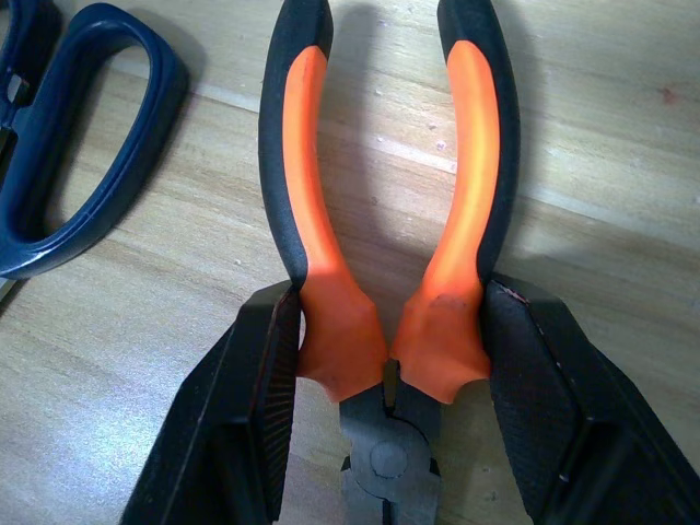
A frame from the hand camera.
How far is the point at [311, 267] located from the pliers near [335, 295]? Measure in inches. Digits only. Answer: 0.3
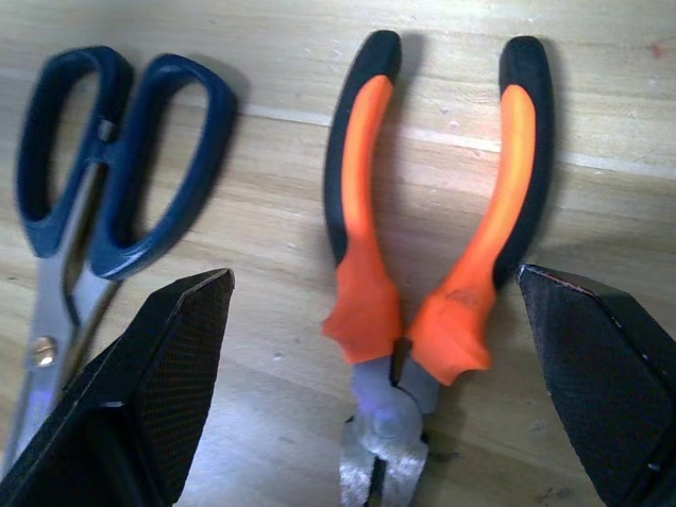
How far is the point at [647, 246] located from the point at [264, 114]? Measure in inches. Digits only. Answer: 4.7
